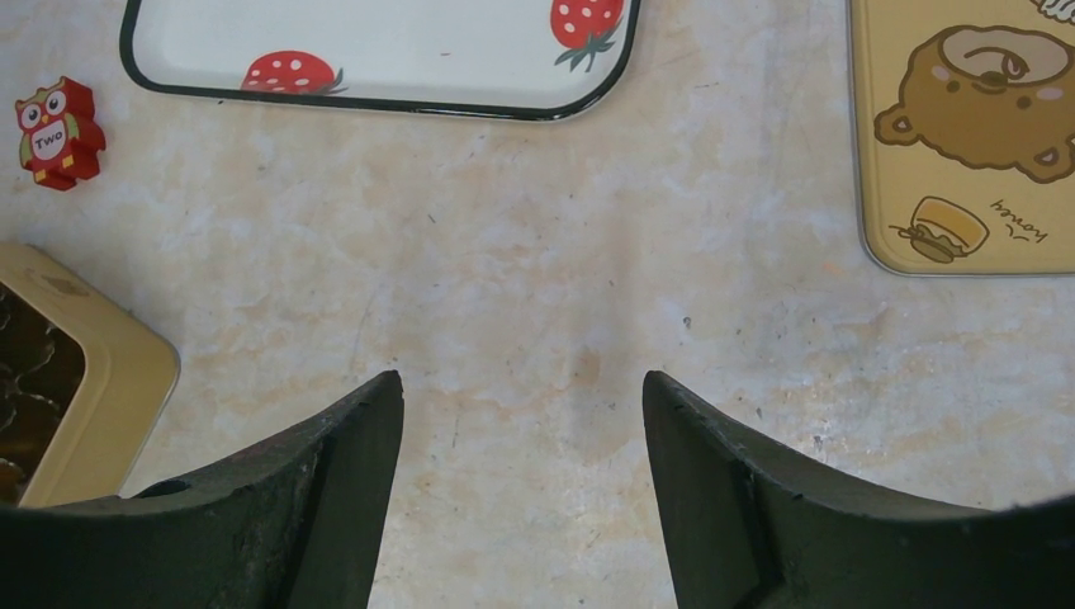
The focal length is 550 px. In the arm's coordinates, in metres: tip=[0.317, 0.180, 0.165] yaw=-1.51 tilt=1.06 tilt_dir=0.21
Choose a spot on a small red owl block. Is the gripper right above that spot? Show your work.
Small red owl block: at (61, 142)
Spot straight below the gripper: (599, 394)
Error right in the image ≈ -0.367 m
Error up in the image ≈ 0.173 m
Image right, in the arm's axes = (cos(yaw), sin(yaw)) = (cos(-1.51), sin(-1.51)) = (0.061, -0.998)
Image up, in the arm's axes = (-sin(yaw), cos(yaw)) = (0.998, 0.061)
Move = error right * image right + error up * image up = -0.367 * (0.061, -0.998) + 0.173 * (0.998, 0.061) = (0.150, 0.377) m
New position = tip + move = (0.317, 0.180) + (0.150, 0.377) = (0.467, 0.557) m
Length of the move = sqrt(0.150^2 + 0.377^2) = 0.406 m
Lined up (within 0.02 m)? 0.406 >= 0.02, so no
